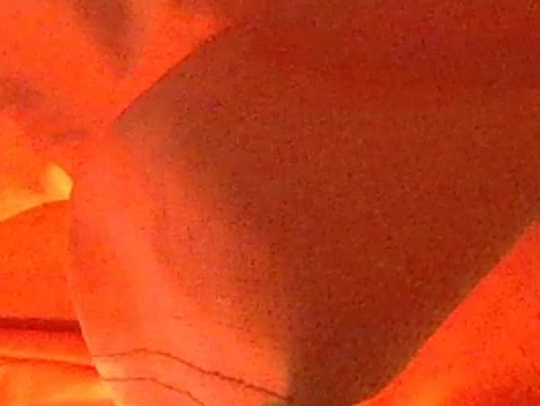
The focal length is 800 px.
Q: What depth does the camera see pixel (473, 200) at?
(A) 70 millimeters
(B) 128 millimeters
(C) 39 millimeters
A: (B) 128 millimeters
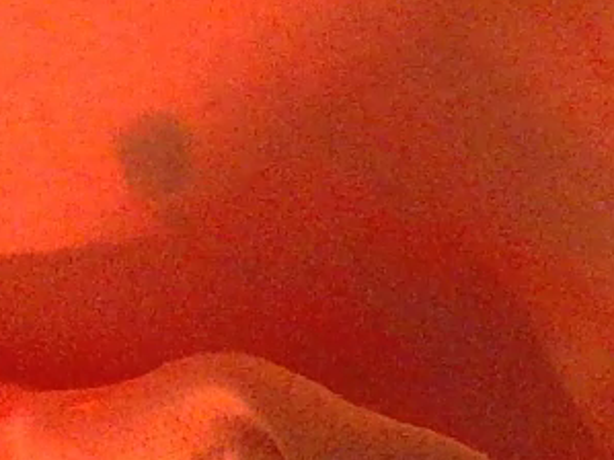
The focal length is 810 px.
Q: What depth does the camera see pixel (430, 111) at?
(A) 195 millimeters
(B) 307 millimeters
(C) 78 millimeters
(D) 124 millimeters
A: (A) 195 millimeters
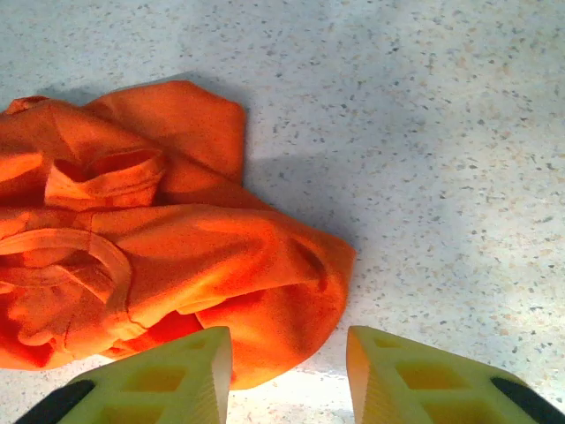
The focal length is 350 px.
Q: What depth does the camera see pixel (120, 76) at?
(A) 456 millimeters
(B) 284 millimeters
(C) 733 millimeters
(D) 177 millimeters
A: (B) 284 millimeters
